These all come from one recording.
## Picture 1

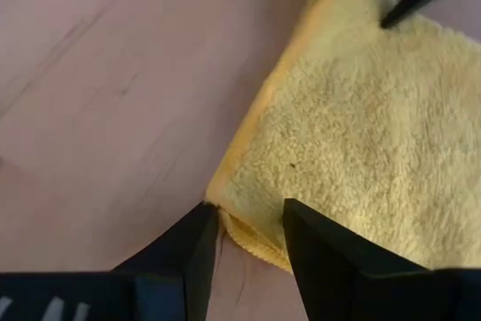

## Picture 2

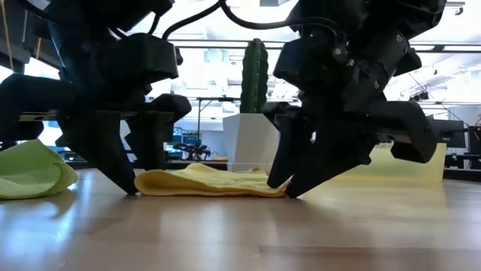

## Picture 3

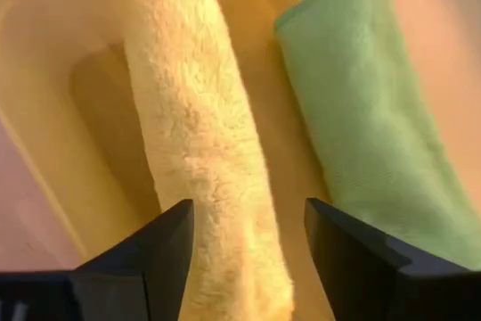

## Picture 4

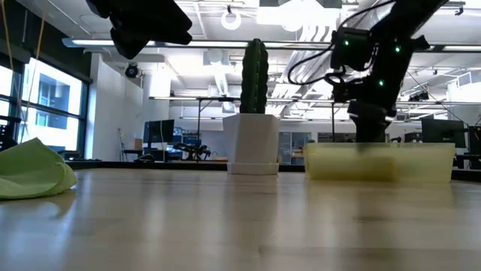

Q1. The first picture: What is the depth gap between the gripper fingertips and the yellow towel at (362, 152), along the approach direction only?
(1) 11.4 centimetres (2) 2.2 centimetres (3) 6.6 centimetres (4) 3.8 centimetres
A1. (2)

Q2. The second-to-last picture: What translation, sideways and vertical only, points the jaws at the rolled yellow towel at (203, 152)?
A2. 1.7 centimetres to the left and 1.9 centimetres up

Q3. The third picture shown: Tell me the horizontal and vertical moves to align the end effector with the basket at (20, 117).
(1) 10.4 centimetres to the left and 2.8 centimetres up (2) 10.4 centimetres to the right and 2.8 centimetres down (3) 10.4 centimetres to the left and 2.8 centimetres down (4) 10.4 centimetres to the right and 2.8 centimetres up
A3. (1)

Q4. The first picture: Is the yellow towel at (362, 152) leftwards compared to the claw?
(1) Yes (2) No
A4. (2)

